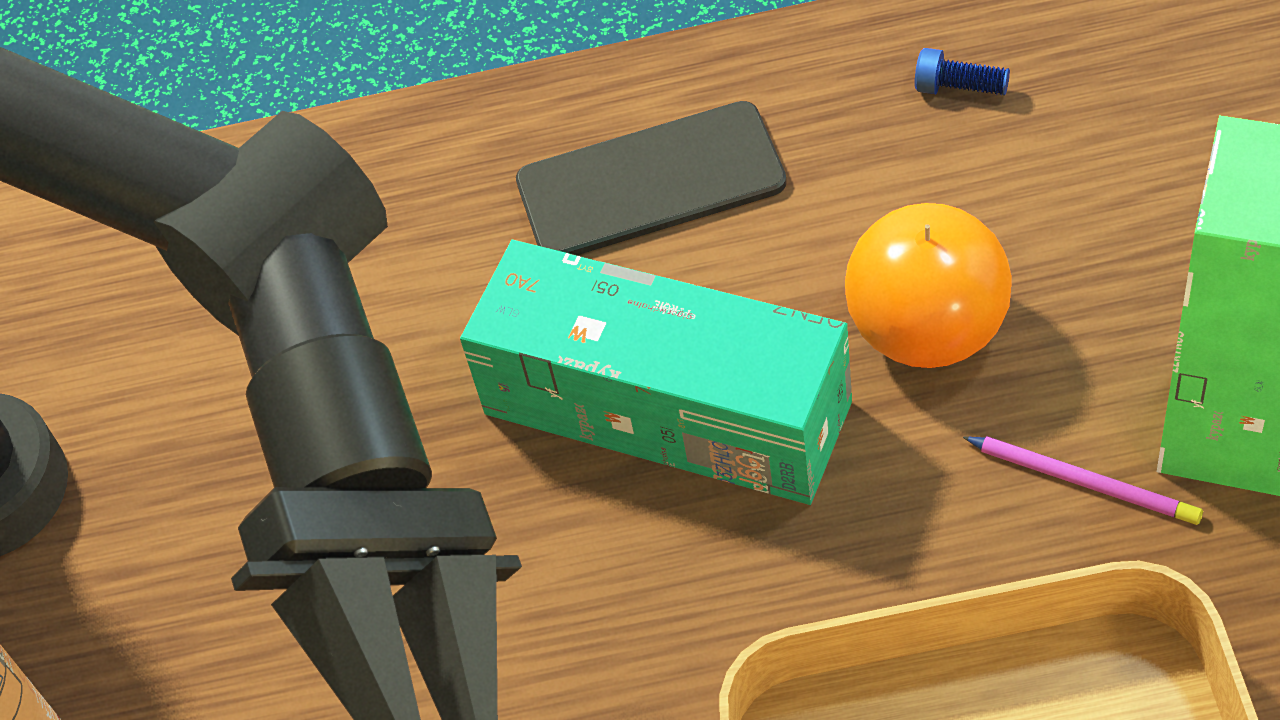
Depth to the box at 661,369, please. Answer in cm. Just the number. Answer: 101.3
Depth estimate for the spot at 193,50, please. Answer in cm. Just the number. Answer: 244.5
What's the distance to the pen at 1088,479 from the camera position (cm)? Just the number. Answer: 102.3
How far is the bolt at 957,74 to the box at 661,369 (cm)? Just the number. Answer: 28.0
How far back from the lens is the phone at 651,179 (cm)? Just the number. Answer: 116.2
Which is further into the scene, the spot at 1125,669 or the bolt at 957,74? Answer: bolt at 957,74
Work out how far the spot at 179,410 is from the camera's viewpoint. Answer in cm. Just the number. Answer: 112.1
